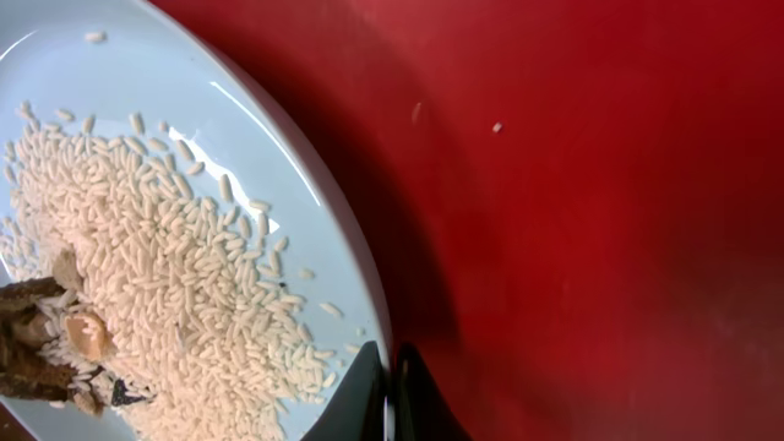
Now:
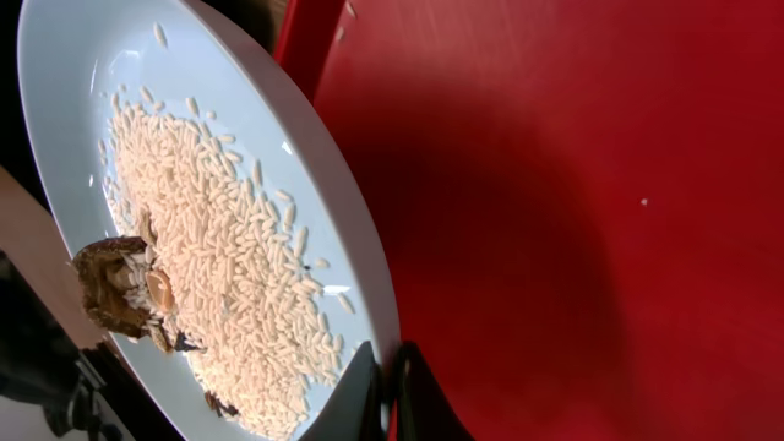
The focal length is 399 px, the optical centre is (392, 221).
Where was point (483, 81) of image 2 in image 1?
out of view
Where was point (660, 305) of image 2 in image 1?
[468, 276]
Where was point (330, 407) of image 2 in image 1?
on the gripper
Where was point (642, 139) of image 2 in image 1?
[465, 35]
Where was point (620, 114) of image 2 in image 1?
out of view
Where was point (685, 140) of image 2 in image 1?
[520, 43]
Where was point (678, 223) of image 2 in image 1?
[498, 169]
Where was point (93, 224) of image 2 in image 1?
out of view
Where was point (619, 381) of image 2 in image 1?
hidden
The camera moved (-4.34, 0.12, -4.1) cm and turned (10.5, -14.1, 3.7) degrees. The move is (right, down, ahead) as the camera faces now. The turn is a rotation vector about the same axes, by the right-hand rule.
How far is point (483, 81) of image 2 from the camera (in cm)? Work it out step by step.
In image 1: out of view, so can't triangulate
Estimated depth ≈ 14.0 cm
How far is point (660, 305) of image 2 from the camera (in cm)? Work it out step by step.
In image 1: (468, 276)
Lens distortion: small
With the camera's turn undone = (468, 276) rotated by (-10.5, 14.1, -3.7) degrees = (590, 353)
Shift in x = 590 - 660 = -70 px
Pixels from centre = 590 - 392 = 198 px
Depth = (focal length * move right - pixels from centre * move ahead) / shift = (399 * (-4.34) - 198 * (-4.1)) / (-70) = (-1731.66 - (-811.8)) / (-70) = -919.86 / (-70) = 13.1 cm
